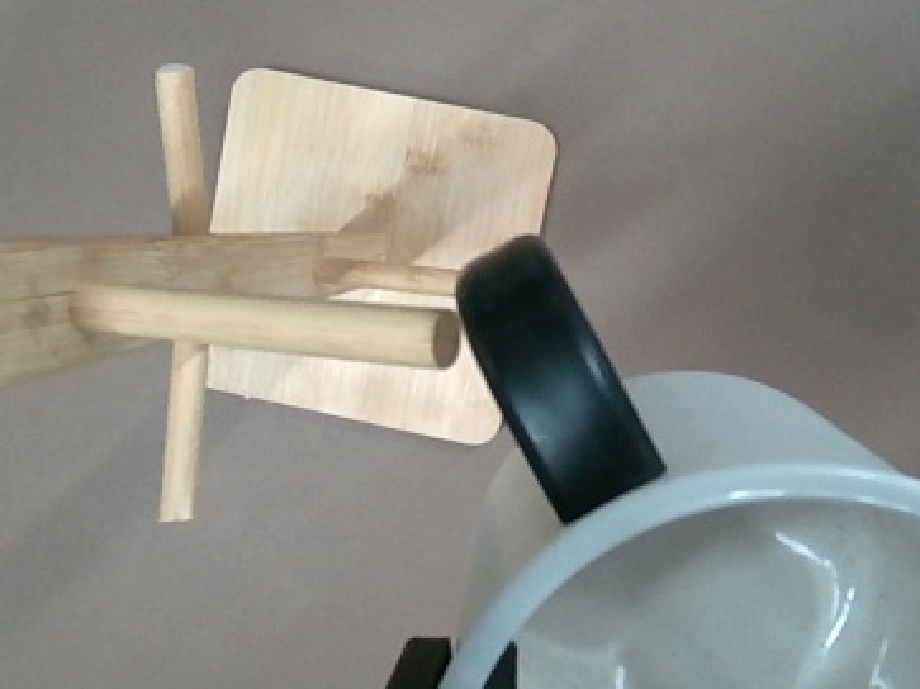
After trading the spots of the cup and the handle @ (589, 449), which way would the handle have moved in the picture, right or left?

right

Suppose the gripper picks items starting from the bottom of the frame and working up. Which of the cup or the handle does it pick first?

the cup

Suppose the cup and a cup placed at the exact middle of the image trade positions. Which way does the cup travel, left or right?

left

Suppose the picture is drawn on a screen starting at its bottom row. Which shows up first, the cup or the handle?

the cup

